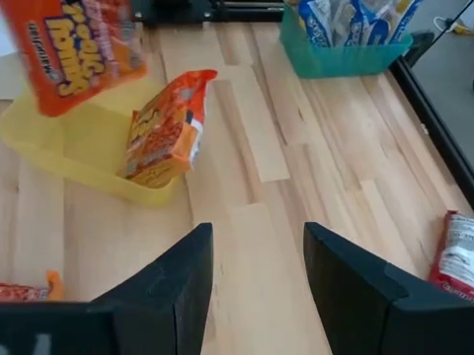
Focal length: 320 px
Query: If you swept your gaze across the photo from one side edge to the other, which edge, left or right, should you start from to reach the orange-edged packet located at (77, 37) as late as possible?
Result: right
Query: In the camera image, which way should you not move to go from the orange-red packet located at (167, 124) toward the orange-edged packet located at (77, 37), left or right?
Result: right
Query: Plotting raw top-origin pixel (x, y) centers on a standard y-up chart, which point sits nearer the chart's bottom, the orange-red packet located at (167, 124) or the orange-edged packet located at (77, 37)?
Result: the orange-edged packet
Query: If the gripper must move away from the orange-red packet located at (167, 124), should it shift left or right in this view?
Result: right
